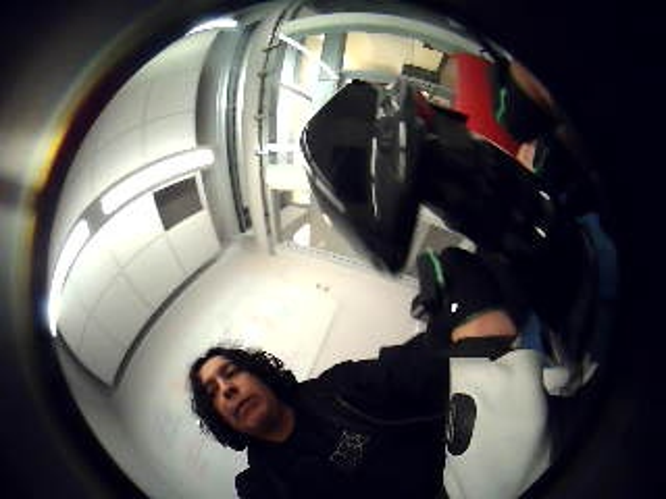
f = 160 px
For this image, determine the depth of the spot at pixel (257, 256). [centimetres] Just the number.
201.2

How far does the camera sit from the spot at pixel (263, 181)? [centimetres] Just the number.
143.5

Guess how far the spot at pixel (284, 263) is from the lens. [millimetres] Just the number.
1964

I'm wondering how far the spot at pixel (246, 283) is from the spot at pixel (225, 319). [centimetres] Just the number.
48.4

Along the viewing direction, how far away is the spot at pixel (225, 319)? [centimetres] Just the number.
134.7

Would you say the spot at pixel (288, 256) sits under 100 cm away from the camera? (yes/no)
no

